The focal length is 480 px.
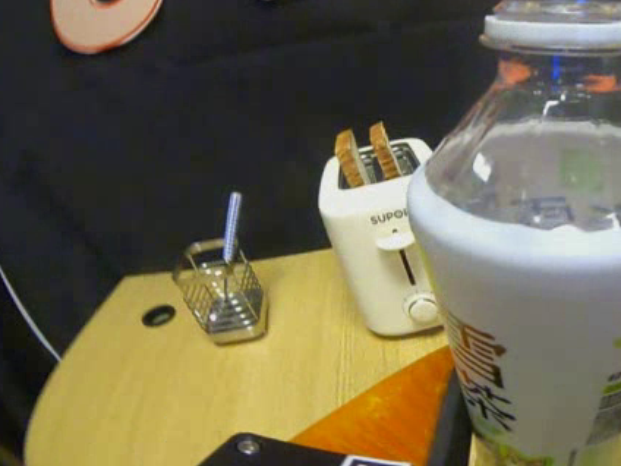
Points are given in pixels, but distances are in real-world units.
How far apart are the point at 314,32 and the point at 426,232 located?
23.71 inches

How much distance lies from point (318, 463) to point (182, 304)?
0.596 metres

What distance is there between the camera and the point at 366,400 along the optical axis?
4.96 inches

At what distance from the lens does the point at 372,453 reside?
10.2cm

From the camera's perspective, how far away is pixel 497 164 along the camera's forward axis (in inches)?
2.93

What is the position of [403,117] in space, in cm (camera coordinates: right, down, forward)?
(12.6, -18.2, 64.3)

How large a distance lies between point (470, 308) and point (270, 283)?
1.862ft

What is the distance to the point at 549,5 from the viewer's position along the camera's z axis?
0.063m

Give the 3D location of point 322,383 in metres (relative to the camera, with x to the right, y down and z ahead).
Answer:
(-0.002, 0.160, 0.444)

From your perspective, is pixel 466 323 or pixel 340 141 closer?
pixel 466 323

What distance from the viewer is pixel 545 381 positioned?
8.5 centimetres

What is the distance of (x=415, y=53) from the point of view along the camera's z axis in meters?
0.603

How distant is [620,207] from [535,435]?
7.6 cm

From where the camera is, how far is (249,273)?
0.582 m

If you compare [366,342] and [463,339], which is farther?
[366,342]

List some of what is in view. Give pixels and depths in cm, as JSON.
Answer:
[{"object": "toaster", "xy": [377, 242], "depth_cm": 41.2}, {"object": "uncapped bottle", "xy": [558, 287], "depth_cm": 6.6}]

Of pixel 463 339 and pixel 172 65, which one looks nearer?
pixel 463 339

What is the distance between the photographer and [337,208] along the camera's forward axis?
1.371 feet
